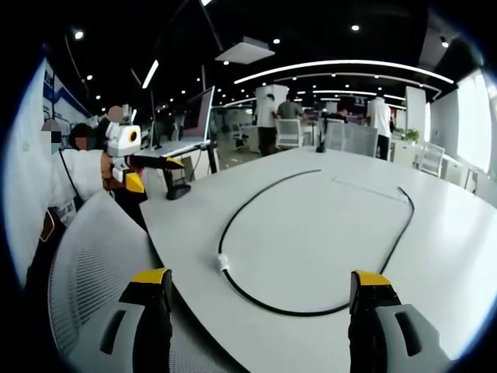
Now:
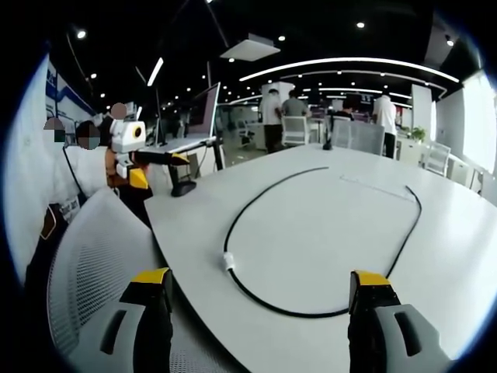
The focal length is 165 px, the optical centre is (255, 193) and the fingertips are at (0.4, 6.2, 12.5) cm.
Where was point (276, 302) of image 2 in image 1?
[270, 302]
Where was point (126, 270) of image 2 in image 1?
[123, 272]
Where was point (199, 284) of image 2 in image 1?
[195, 284]
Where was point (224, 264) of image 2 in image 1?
[219, 265]
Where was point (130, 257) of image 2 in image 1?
[127, 259]
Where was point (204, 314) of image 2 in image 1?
[201, 314]
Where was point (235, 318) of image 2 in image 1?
[231, 317]
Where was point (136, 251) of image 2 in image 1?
[132, 253]
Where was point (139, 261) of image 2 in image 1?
[136, 263]
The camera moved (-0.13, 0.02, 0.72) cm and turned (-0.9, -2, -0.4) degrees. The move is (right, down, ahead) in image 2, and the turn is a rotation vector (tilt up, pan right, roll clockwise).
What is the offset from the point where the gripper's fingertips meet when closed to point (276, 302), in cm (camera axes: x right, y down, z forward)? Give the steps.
In image 1: (270, 302)
Lens distortion: too large to triangulate
Depth: about 18.3 cm
Right of the camera: about 2.7 cm
Down from the camera: about 14.5 cm
Offset = (right, down, depth) - fingertips = (2.7, 14.5, 18.3) - (0.4, 6.2, 12.5) = (2.3, 8.3, 5.8) cm
Would the fingertips close on that exact spot? no
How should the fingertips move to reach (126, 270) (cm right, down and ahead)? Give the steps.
In image 1: (123, 272)
Lens distortion: too large to triangulate
Depth: about 16.8 cm
Right of the camera: about -19.3 cm
Down from the camera: about 11.4 cm
Offset = (right, down, depth) - fingertips = (-19.3, 11.4, 16.8) - (0.4, 6.2, 12.5) = (-19.7, 5.2, 4.3) cm
Would the fingertips close on that exact spot? no
